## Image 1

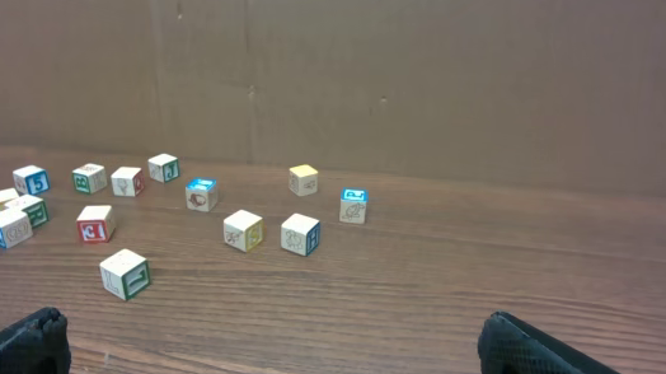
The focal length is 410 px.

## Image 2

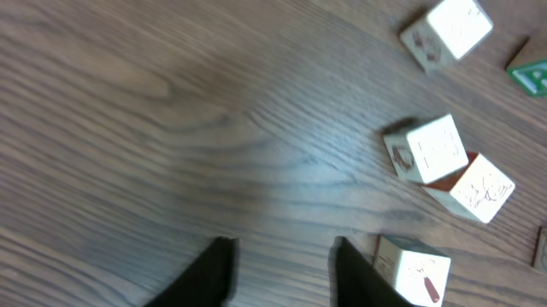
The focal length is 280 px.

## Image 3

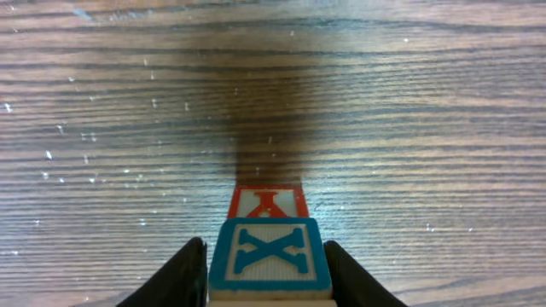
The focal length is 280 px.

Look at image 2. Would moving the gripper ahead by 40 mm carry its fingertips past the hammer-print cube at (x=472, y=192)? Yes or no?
No
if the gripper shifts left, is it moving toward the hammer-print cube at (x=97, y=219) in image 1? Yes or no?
Yes
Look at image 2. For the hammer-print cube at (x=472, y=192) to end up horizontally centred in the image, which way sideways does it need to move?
Left
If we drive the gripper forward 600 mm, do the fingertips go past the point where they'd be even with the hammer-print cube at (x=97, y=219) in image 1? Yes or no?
Yes
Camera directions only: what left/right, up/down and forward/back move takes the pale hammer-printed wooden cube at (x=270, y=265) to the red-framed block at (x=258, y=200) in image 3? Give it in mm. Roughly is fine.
4 mm left; 9 mm up; 40 mm forward
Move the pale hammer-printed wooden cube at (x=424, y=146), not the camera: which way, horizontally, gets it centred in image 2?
Left
